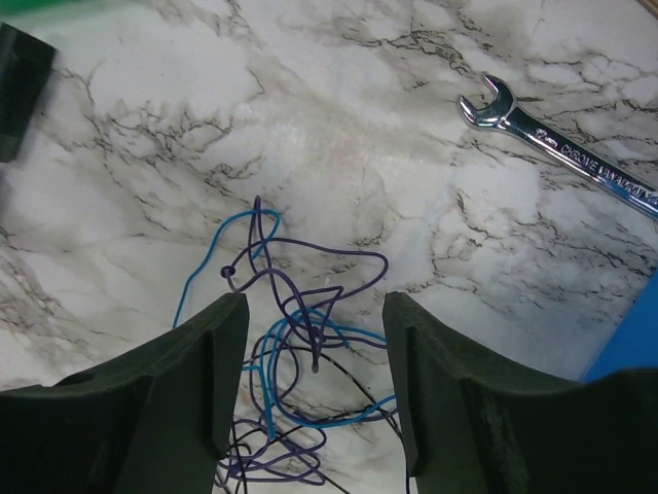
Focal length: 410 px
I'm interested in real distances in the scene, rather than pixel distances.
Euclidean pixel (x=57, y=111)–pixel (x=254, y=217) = 143 millimetres.
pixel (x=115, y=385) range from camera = 65 millimetres.
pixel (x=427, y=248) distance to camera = 209 millimetres.
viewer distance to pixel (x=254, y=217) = 223 millimetres.
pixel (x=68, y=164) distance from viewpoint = 244 millimetres.
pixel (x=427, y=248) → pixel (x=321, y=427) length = 112 millimetres.
